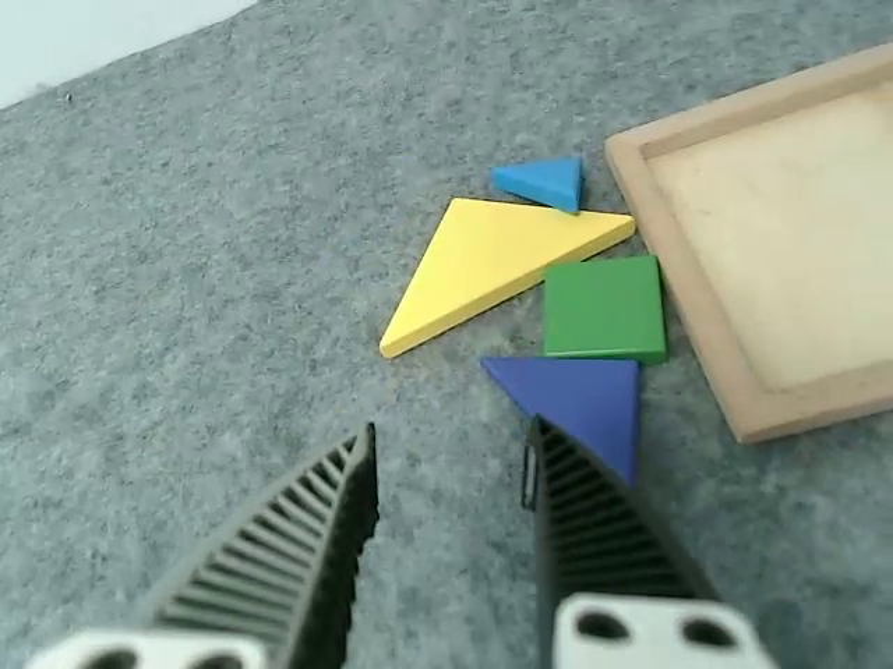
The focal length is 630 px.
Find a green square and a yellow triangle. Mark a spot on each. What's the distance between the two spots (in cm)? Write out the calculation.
Green square: pixel (604, 305), depth ≈ 18.3 cm
Yellow triangle: pixel (489, 257), depth ≈ 20.7 cm
Gap in the image plane ≈ 3.6 cm
Depth gap = 20.7 − 18.3 = 2.4 cm
Distance = √(gap in the image plane² + depth gap²) = √(3.6² + 2.4²) = 4.3 cm
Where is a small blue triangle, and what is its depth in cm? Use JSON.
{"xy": [542, 180], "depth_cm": 21.2}
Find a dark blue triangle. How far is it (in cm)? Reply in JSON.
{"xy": [579, 406], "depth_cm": 16.6}
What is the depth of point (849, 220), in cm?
17.9
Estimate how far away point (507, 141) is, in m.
0.235
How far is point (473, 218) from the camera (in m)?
0.218
